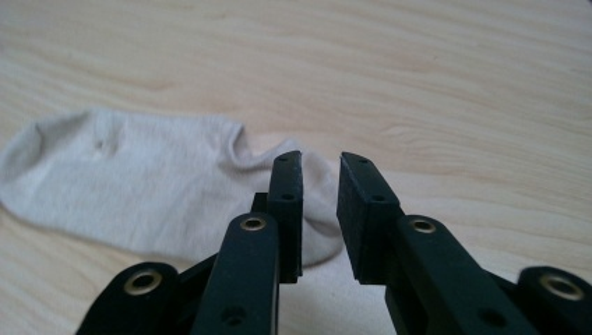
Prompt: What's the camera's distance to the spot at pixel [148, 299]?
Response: ~5.3 cm

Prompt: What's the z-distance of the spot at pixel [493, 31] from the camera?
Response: ~28.6 cm

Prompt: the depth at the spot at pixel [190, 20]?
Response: ~25.9 cm

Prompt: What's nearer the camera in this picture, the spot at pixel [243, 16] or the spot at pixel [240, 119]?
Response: the spot at pixel [240, 119]

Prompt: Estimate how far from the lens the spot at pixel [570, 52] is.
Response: ~27.3 cm

